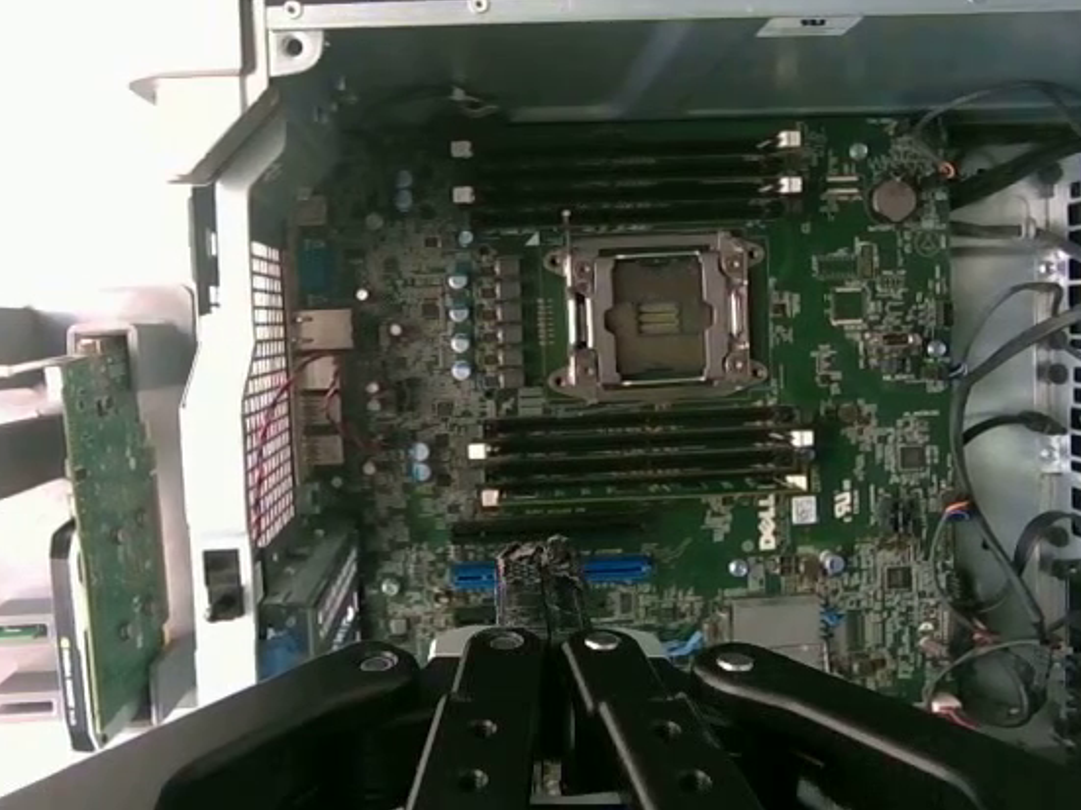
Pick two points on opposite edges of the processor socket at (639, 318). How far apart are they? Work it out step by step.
Real size ≈ 8.4 cm
Endpoints: (567, 321), (748, 315)
Apparent size = √((748 − 567)² + (321 − 315)²) = 181 px
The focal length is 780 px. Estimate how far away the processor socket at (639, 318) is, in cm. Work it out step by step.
Depth = focal length × real size / apparent size = 780 × 8.4 / 181 = 36.2 cm
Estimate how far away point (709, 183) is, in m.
0.356
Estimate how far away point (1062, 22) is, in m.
0.243
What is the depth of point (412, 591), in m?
0.362
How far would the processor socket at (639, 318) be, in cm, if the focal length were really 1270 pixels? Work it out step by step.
Depth = focal length × real size / apparent size = 1270 × 8.4 / 181 = 58.9 cm
